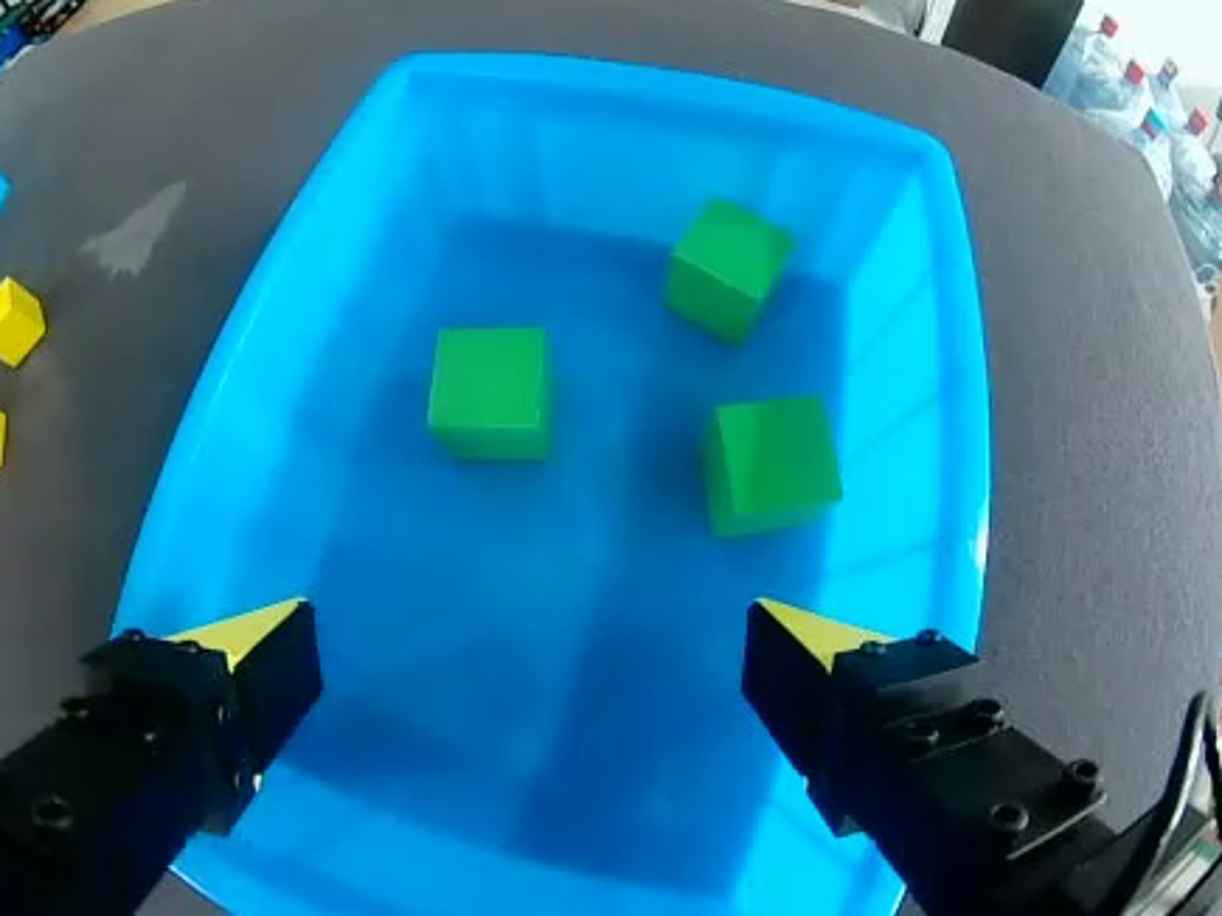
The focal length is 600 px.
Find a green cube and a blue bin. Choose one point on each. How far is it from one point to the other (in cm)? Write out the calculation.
Green cube: at (493, 380), depth ≈ 15.4 cm
Blue bin: at (529, 816), depth ≈ 13.8 cm
Gap across the image ≈ 12.2 cm
Depth gap = 15.4 - 13.8 = 1.6 cm
Straight-line distance = √(gap across the image² + depth gap²) = √(12.2² + 1.6²) = 12.3 cm
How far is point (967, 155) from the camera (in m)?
0.220
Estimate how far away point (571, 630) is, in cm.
15.8
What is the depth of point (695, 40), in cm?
25.7
